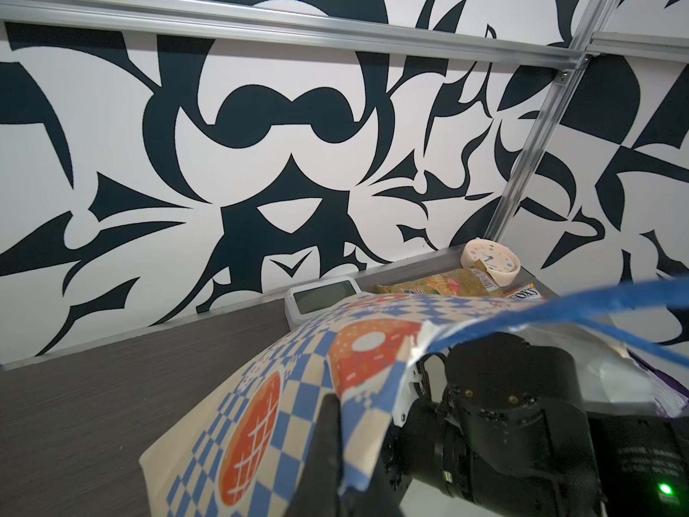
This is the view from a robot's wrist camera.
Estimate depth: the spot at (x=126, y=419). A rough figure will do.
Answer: 0.37 metres
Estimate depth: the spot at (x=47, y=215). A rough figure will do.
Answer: 0.35 metres
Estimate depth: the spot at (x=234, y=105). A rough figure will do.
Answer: 0.38 metres
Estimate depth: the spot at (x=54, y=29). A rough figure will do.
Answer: 0.27 metres
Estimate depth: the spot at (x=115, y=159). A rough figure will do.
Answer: 0.35 metres
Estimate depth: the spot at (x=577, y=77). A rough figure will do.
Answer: 0.65 metres
